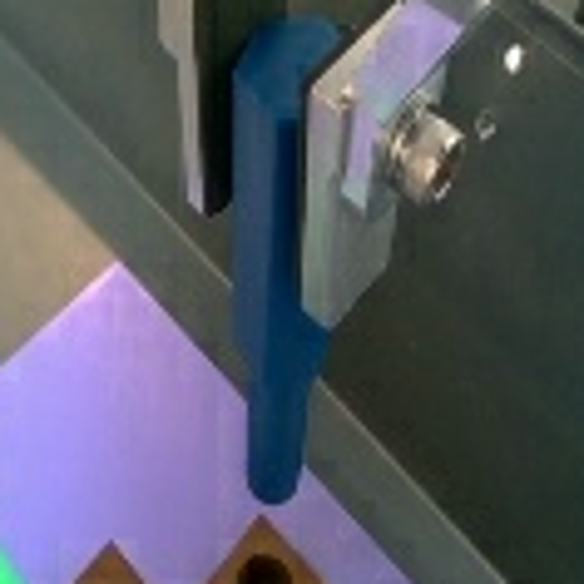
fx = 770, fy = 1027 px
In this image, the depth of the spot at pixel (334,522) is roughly 26 centimeters.
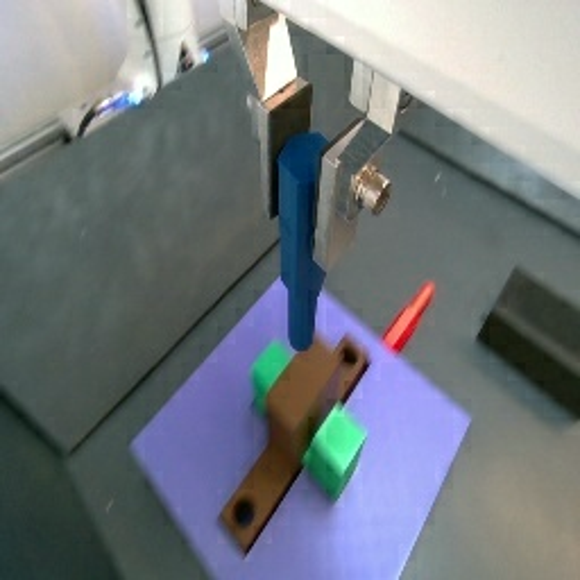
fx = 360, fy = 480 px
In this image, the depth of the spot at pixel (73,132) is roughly 67 centimeters.
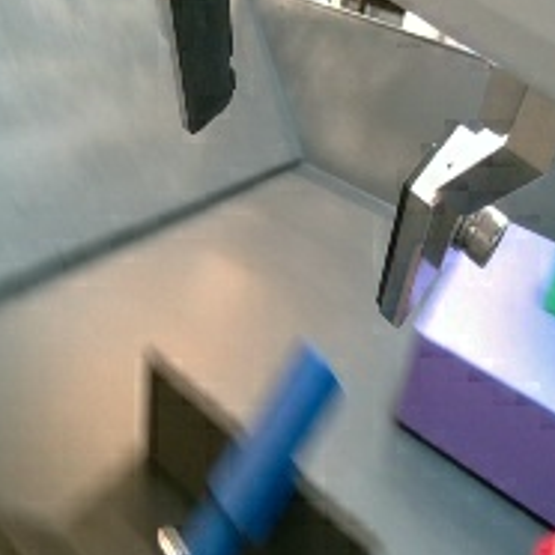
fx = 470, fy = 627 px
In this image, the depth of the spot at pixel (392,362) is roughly 35 centimeters.
